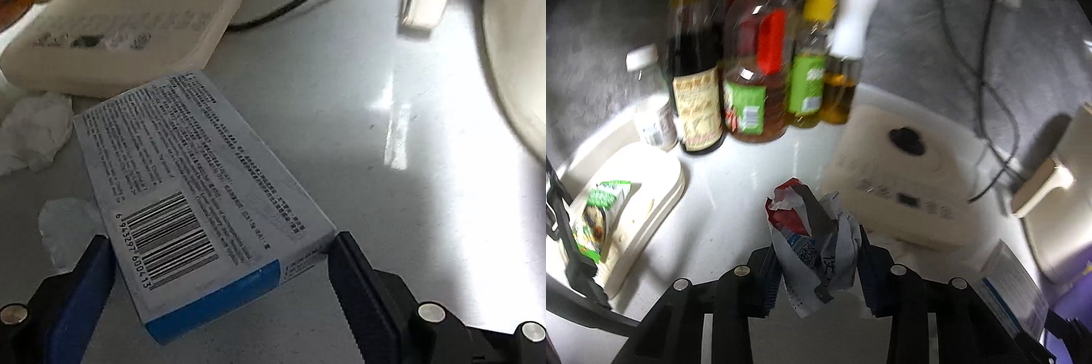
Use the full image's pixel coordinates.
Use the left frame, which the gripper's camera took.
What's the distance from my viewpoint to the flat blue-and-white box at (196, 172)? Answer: 12.9 cm
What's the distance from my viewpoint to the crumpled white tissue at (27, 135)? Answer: 21.4 cm
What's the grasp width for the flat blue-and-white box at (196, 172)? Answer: 6.1 cm
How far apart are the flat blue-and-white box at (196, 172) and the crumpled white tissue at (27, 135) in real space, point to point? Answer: 13.9 cm
